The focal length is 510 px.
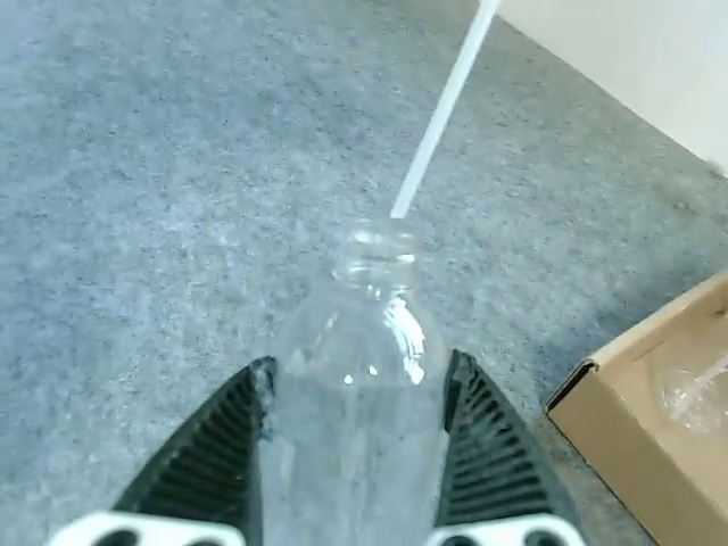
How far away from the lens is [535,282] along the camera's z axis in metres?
0.28

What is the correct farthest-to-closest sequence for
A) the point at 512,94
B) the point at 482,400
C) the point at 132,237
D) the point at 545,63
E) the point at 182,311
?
the point at 545,63 > the point at 512,94 > the point at 132,237 > the point at 182,311 > the point at 482,400

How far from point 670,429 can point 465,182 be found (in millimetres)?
180

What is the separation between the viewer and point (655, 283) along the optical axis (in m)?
0.30

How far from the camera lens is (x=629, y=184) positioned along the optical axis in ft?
1.22

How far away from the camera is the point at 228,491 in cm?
8.6

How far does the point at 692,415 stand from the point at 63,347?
0.28m

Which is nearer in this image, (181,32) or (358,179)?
(358,179)

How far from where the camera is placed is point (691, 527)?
0.18 metres

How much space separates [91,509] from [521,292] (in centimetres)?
21.3

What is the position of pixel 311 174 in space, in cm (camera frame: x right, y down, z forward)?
(-3.9, -5.9, 30.7)

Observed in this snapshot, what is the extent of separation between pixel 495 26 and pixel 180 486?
54.9 cm

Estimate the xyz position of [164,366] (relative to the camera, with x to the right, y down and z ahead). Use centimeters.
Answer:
(-8.5, 3.7, 20.6)

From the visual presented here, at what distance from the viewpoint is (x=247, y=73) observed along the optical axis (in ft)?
1.21

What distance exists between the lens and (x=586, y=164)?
1.244ft

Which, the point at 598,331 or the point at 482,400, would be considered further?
the point at 598,331

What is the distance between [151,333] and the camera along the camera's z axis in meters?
0.21

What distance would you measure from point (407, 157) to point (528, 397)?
0.18 meters

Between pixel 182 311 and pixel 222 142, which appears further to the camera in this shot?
pixel 222 142

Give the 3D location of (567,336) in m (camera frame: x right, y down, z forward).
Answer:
(0.097, 0.032, 0.261)

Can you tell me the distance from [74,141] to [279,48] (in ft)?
0.60

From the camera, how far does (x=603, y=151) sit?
396mm

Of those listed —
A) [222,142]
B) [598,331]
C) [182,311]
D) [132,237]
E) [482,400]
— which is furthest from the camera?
[222,142]
